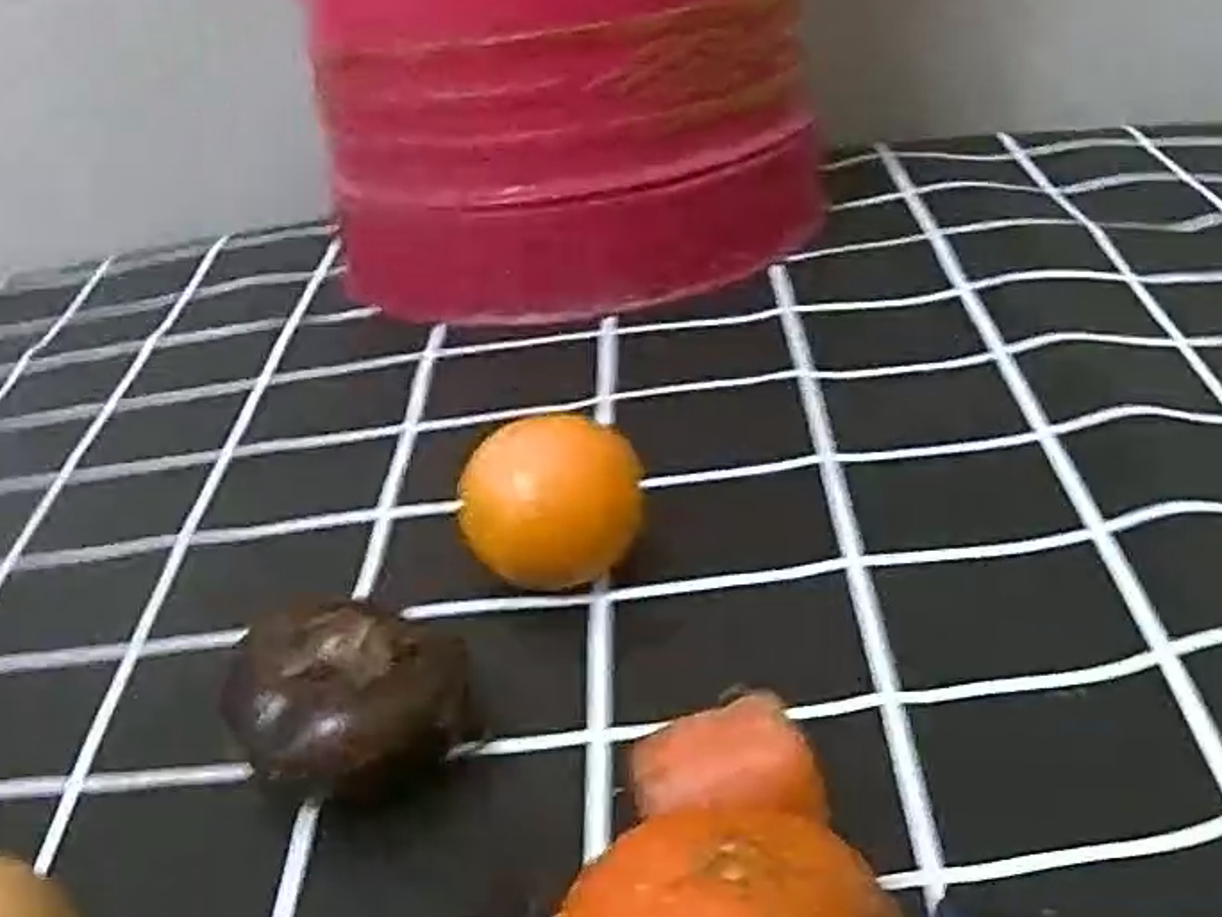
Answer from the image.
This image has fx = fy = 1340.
**Rotate this picture by 180°. Which side is the dark round fruit at pixel (347, 696) on relative to the orange chunk at pixel (731, 762), right or left?
[A] right
[B] left**
A

**Cutting the photo along a vertical line between the dark round fruit at pixel (347, 696) and the small yellow-orange fruit at pixel (552, 503), which half, right or left, would the dark round fruit at pixel (347, 696) end up in?
[A] left
[B] right**
A

**If a printer prints this photo starting from its top edge, which of the small yellow-orange fruit at pixel (552, 503) or the dark round fruit at pixel (347, 696) gets printed first?
[A] the dark round fruit
[B] the small yellow-orange fruit**
B

